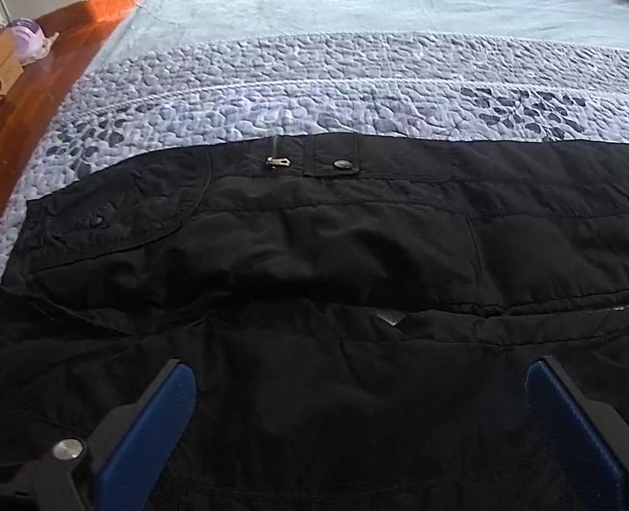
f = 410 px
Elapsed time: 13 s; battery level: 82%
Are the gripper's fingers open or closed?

Open, with a wide gap

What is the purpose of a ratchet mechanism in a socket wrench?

It lets the handle swing back freely while turning the fastener in only one direction.

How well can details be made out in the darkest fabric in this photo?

The dark fabric shows its main seams and folds, but much of its finer detail is lost in shadow.

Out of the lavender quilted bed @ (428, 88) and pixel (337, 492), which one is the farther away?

lavender quilted bed @ (428, 88)

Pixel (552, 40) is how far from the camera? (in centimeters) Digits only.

55

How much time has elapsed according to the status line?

13 seconds

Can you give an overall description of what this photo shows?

A black garment with seams, a snap button and a small metal zipper pull is spread out on a quilted grey-lavender cover with a dark leaf pattern. Two gripper fingers with blue pads reach in from the bottom of the view. A strip of reddish-brown wooden floor can be seen at the upper left.

